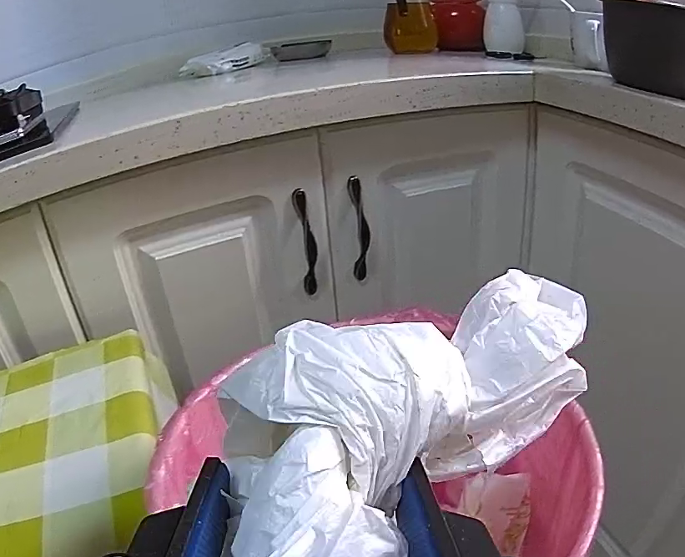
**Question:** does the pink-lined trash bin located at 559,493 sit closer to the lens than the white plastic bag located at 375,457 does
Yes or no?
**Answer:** no

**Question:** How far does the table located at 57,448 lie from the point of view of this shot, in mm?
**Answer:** 356 mm

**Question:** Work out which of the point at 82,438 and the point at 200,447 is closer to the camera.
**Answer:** the point at 200,447

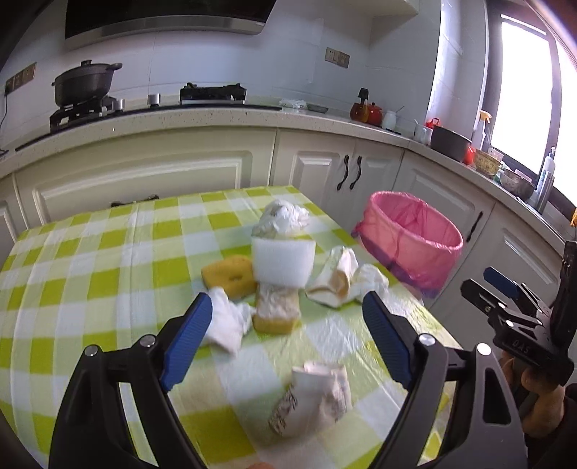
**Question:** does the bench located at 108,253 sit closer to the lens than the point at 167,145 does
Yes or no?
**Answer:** yes

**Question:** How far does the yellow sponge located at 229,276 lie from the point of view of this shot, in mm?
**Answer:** 267 mm

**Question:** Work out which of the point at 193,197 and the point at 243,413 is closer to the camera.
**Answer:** the point at 243,413

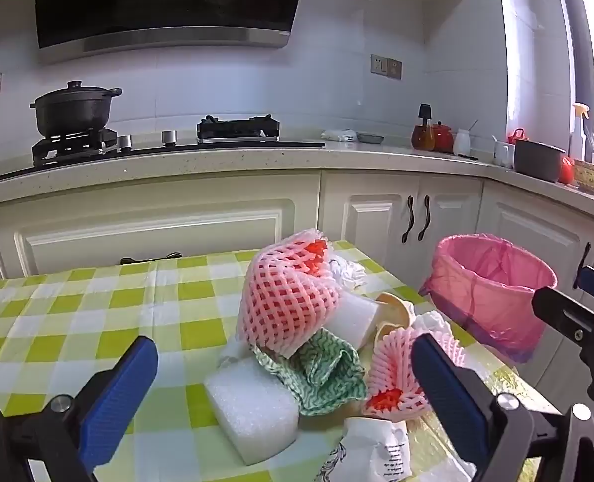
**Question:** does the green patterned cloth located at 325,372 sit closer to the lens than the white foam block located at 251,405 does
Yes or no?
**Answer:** no

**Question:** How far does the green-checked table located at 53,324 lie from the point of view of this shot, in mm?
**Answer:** 336 mm

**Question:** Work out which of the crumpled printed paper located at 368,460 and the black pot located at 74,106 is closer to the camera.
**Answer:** the crumpled printed paper

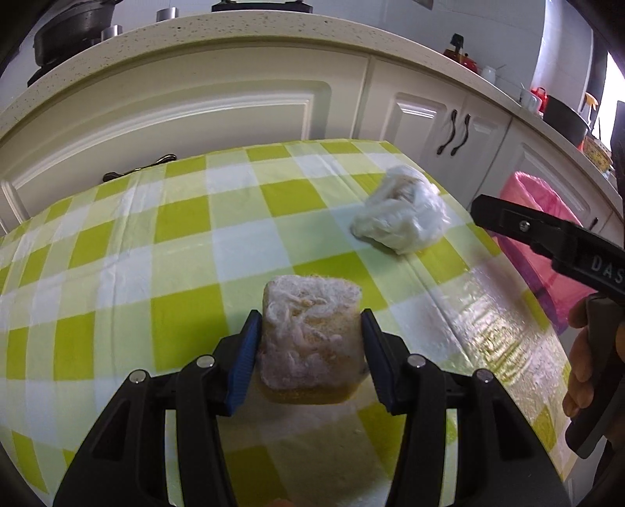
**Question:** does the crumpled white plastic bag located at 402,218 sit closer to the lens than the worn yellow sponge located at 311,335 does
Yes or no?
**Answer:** no

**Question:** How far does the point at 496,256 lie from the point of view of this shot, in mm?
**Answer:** 228 mm

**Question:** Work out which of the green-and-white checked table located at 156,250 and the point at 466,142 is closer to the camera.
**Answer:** the green-and-white checked table located at 156,250

